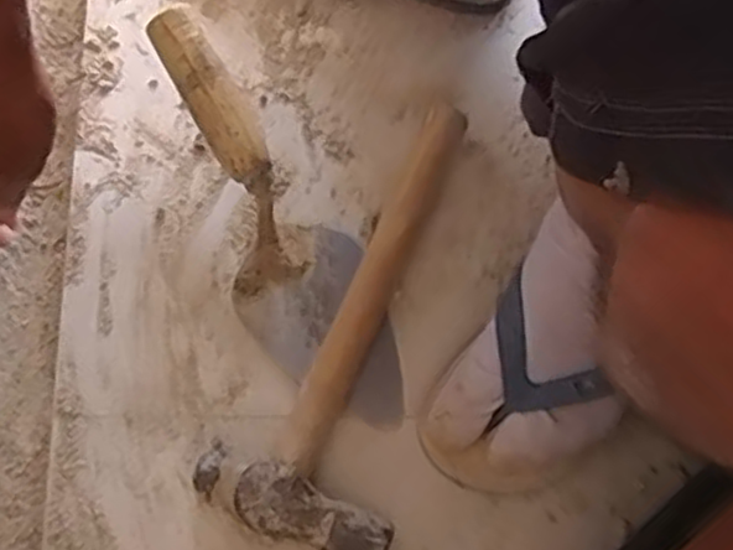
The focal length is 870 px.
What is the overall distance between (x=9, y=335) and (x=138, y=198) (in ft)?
0.423

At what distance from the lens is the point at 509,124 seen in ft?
2.125

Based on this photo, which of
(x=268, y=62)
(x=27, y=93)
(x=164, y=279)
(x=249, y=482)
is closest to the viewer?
(x=27, y=93)

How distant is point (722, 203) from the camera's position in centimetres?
16.2

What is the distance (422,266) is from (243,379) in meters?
0.144

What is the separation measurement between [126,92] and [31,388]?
220 mm

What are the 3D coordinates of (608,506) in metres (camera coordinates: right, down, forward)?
(0.152, 0.146, 0.567)

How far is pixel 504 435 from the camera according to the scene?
1.757ft

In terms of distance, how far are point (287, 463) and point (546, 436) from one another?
155 mm

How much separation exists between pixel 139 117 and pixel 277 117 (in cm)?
9.9

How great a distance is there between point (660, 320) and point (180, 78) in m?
0.418

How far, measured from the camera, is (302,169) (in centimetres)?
61.4

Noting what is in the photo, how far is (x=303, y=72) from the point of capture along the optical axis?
2.101ft

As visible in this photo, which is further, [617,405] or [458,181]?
[458,181]

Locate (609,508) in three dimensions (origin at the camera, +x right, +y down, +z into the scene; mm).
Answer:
(153, 148, 567)

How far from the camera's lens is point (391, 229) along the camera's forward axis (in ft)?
1.878

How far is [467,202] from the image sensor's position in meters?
0.619

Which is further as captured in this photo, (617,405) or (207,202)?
(207,202)

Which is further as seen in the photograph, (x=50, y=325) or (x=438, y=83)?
(x=438, y=83)

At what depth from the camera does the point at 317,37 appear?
65.2 centimetres

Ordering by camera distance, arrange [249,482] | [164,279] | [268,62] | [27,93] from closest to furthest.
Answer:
[27,93]
[249,482]
[164,279]
[268,62]

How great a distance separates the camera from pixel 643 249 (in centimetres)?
19.4

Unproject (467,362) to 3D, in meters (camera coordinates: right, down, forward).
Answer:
(0.062, 0.054, 0.550)
